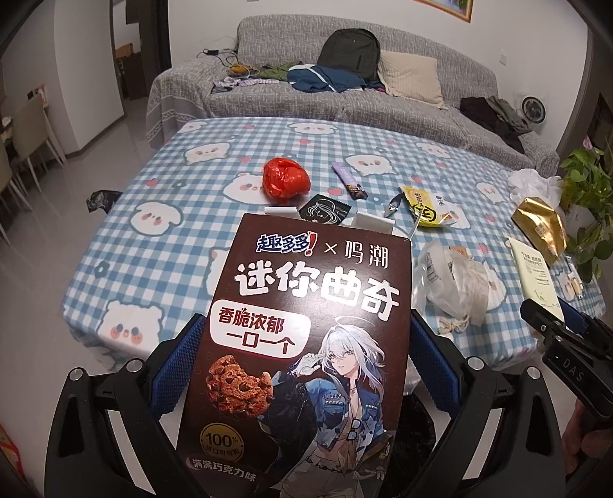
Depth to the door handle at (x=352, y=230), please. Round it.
I don't see any door handle in this image.
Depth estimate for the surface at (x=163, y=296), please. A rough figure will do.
In camera coordinates, the surface at (x=163, y=296) has a depth of 244 mm.
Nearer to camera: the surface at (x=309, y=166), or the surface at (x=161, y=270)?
Of the two, the surface at (x=309, y=166) and the surface at (x=161, y=270), the one nearest the camera is the surface at (x=161, y=270).
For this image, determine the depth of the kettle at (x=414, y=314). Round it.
This image doesn't seem to have a kettle in it.
